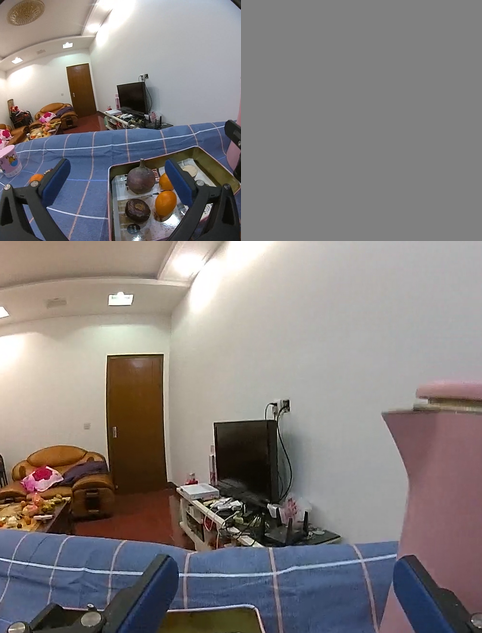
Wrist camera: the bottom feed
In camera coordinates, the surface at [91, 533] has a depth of 8.5 ft.
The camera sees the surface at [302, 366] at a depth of 5.0 ft.
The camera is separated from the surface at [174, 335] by 13.7 ft.
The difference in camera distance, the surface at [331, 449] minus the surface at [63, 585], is 3.5 ft.
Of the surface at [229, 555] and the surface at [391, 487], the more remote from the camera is the surface at [391, 487].
